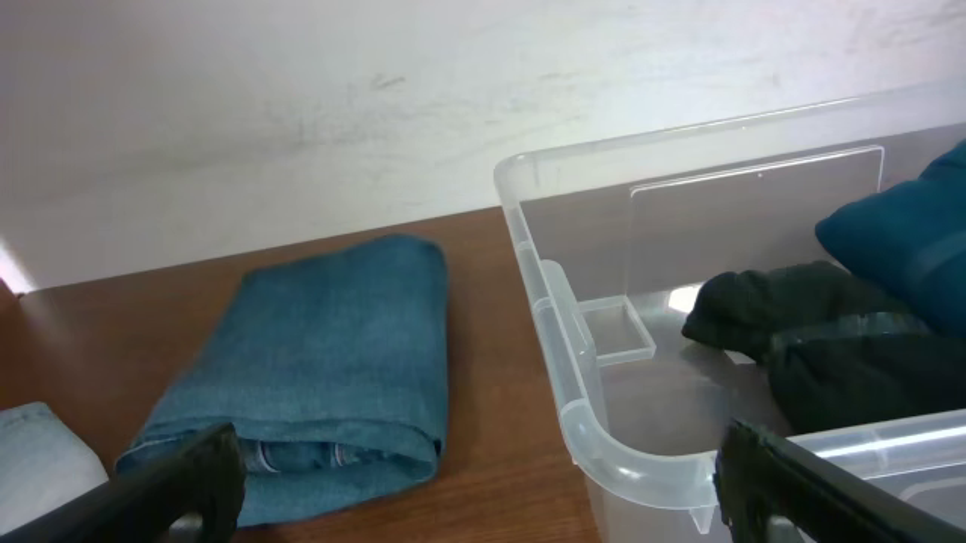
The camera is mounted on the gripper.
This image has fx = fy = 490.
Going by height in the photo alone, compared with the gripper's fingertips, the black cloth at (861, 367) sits higher.
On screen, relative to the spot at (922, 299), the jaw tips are lower.
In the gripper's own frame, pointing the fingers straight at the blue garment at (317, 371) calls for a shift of 0.107m left and 0.124m down.
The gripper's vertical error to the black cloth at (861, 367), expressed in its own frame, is 0.087m down.
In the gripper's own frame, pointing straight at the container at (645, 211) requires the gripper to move down.
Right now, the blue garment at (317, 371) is 0.246m from the gripper tips.
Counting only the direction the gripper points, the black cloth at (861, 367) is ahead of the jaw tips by 0.140m.
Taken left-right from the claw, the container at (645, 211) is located 0.123m right.
